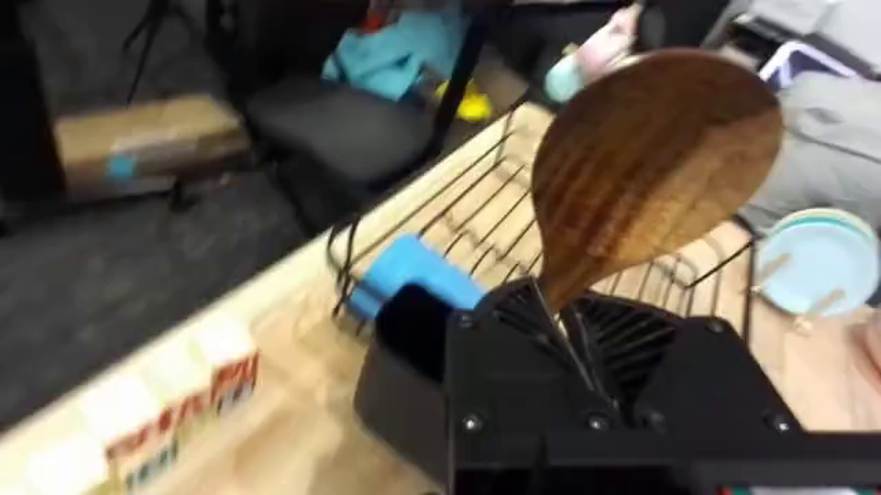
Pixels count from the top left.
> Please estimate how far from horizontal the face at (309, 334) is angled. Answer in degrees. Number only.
0
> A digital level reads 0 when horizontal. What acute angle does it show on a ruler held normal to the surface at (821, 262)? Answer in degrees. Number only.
4
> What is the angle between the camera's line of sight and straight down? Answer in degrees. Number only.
48
